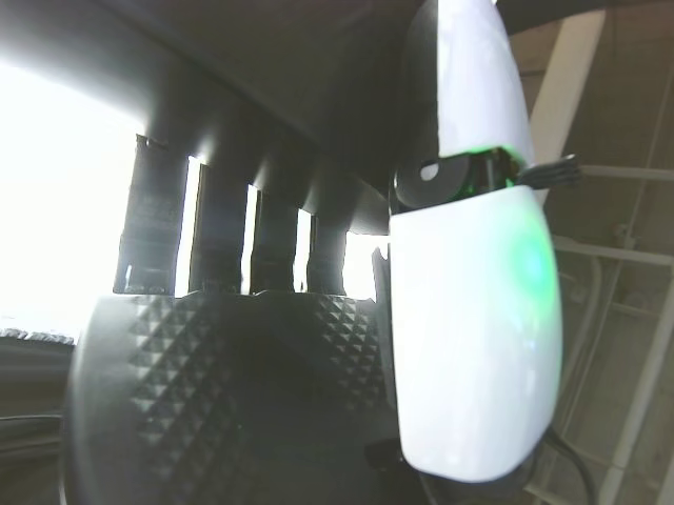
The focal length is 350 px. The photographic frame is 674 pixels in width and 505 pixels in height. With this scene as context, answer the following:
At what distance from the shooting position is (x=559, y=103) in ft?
5.225

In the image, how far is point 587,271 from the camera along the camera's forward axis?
71.24 inches

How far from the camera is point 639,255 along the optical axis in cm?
166.1

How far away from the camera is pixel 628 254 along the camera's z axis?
1677 millimetres
